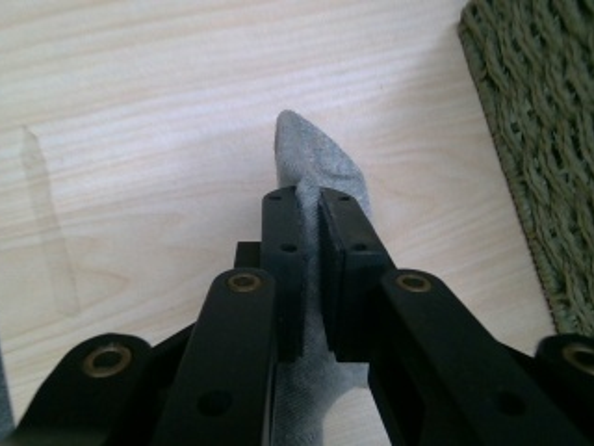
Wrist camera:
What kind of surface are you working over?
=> A pale wood-grain surface
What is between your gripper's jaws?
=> A piece of grey fabric that looks like a sock is between the jaws.
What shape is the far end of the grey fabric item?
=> It narrows to a rounded point.
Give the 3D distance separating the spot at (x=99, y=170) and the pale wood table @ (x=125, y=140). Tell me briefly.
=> Roughly 18 mm.
